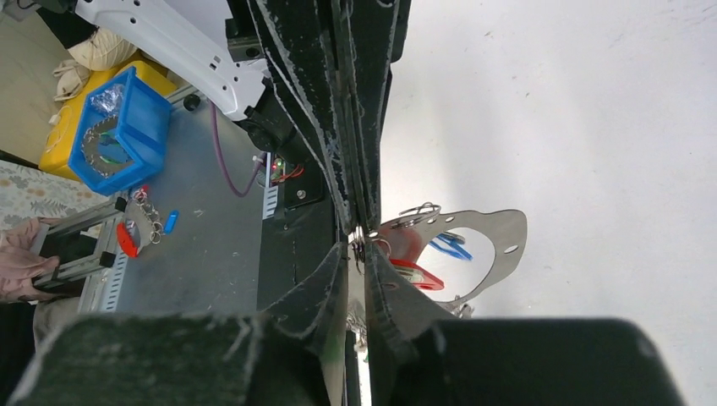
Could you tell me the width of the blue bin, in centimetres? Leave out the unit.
19.4
